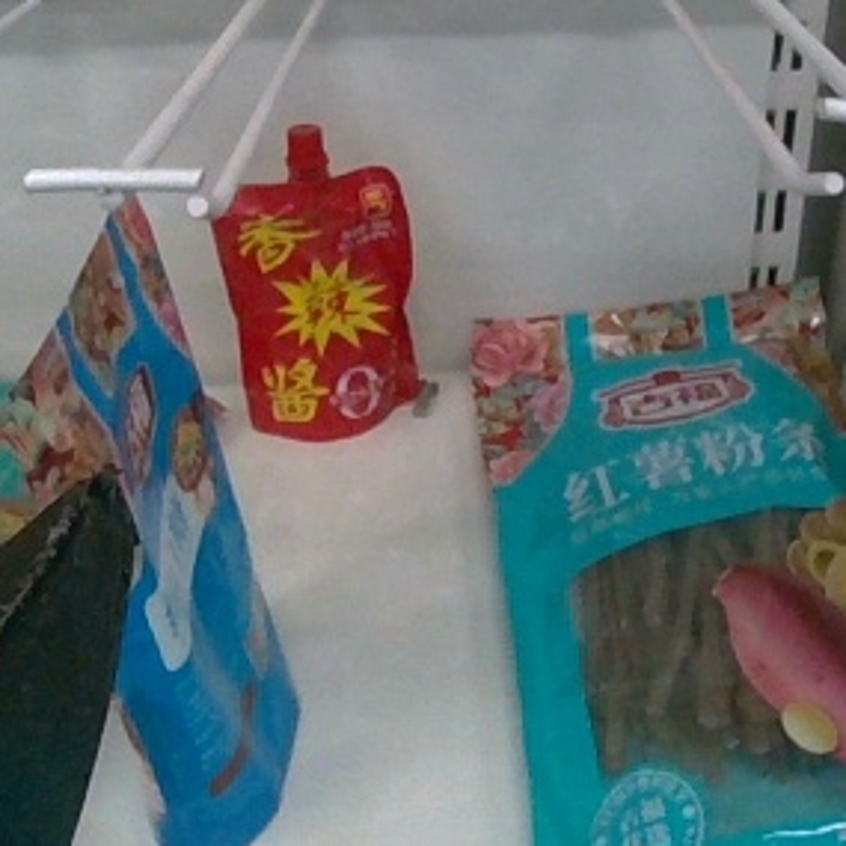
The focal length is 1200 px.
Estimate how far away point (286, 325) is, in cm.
61.0
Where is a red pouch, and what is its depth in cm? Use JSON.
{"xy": [316, 244], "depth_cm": 59.8}
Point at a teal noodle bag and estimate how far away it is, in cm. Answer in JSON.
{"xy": [785, 746], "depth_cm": 42.0}
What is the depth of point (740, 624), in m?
0.463
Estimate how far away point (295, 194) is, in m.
0.581
